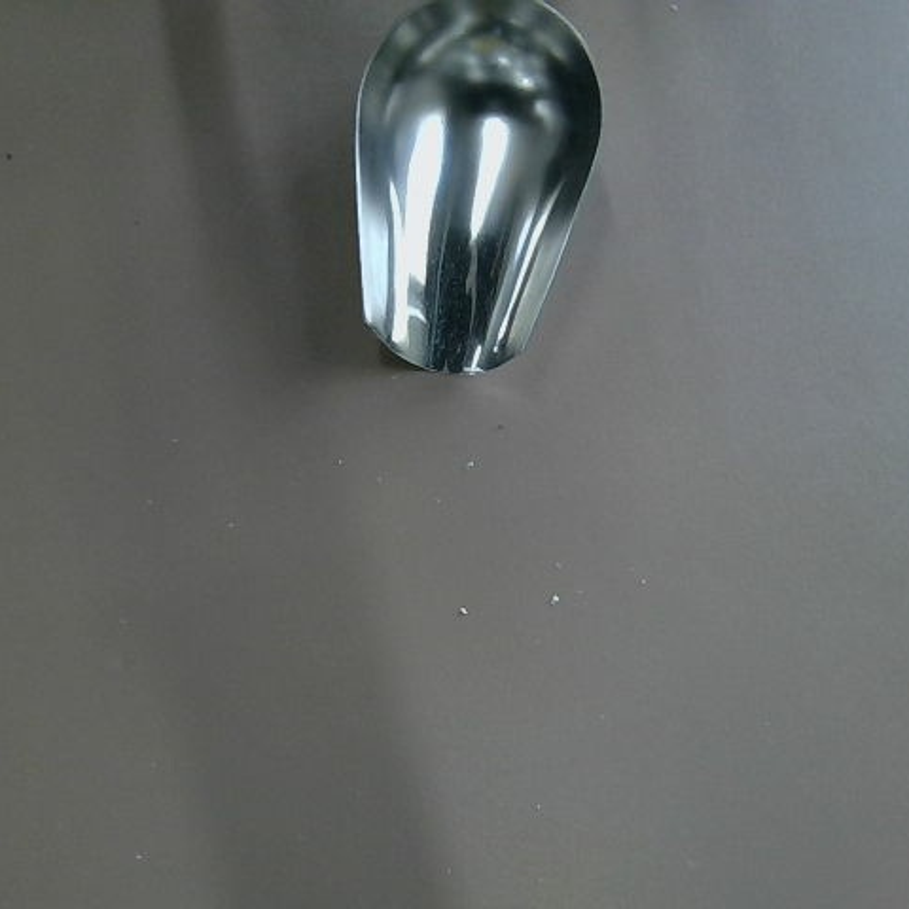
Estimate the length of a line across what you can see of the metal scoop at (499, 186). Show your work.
Actual size ≈ 9.1 cm
Opposite edges: (358, 186), (584, 186)
Apparent size = 584 - 358 = 226 px
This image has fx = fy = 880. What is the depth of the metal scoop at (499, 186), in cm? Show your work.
Distance = focal length · actual size / apparent size = 880 · 9.1 / 226 = 35.4 cm
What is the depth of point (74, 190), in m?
0.385
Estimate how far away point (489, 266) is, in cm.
36.0
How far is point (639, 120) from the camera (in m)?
0.381
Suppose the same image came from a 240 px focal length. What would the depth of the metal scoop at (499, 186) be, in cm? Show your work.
Distance = focal length · actual size / apparent size = 240 · 9.1 / 226 = 9.7 cm
